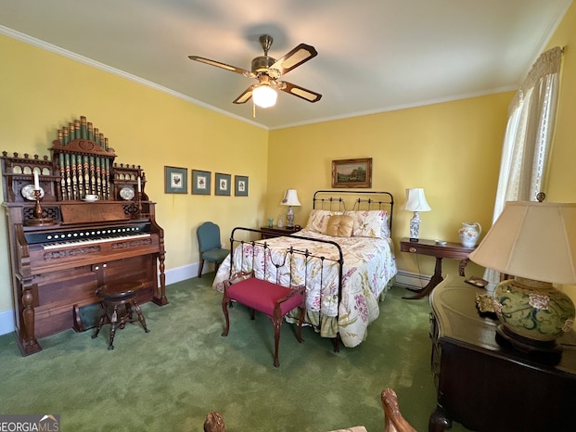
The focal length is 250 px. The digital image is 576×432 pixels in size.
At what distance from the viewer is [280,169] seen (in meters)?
5.07

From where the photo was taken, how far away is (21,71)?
2.32 meters

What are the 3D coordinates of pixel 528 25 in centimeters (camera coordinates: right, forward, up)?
(190, 193, 151)

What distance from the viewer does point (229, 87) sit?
3226mm

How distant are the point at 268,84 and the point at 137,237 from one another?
2.13m

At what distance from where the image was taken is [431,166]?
357 centimetres

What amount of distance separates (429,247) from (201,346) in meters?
2.82

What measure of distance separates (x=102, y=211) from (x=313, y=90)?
9.49ft

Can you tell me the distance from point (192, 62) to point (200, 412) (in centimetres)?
311

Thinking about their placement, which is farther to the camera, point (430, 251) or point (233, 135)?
point (233, 135)

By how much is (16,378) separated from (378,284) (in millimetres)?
3202

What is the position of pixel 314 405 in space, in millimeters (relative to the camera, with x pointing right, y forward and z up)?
(180, 1662, -1265)

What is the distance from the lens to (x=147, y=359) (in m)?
2.08

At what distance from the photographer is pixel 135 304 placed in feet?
8.38

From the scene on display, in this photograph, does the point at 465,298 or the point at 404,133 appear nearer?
the point at 465,298

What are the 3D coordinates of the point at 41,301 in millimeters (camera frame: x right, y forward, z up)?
(-2290, 2330, -795)

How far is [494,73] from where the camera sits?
107 inches

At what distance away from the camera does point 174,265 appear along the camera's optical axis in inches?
148

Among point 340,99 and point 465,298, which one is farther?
point 340,99

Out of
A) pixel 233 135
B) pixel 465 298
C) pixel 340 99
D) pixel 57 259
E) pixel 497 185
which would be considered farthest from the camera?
pixel 233 135

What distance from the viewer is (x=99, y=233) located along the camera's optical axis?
2605mm

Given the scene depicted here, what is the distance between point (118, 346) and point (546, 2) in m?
4.28

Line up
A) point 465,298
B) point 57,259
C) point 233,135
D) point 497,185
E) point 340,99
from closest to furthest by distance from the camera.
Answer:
1. point 465,298
2. point 57,259
3. point 497,185
4. point 340,99
5. point 233,135
